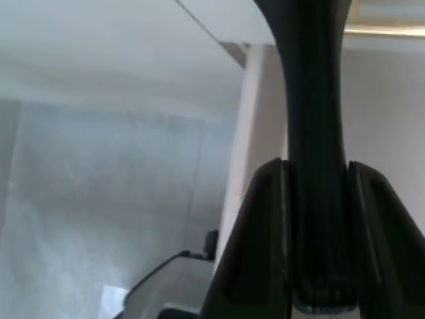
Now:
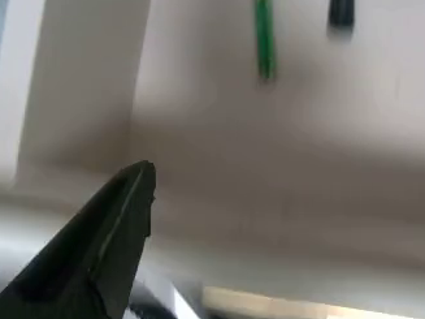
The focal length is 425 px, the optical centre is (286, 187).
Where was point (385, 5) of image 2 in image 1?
[423, 200]
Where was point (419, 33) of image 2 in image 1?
out of view
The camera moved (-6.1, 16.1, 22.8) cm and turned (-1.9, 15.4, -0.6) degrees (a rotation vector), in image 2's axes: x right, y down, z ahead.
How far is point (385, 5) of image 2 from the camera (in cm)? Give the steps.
Match in image 1: (423, 200)
Lens distortion: small
With the camera's turn undone = (423, 200) rotated by (1.9, -15.4, 0.6) degrees = (304, 186)
Parallax in y = 186 − 5 = 181 px
Pixels from centre = 186 − 187 = -1 px
Depth = (focal length × move down − pixels from centre × move ahead) / parallax = (425 × 16.1 − (-1) × 22.8) / 181 = (6842.5 − (-22.8)) / 181 = 6865.3 / 181 = 37.9 cm
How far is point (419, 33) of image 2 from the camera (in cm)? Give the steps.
Match in image 1: out of view, so can't triangulate
Depth by eye ≈ 37.7 cm
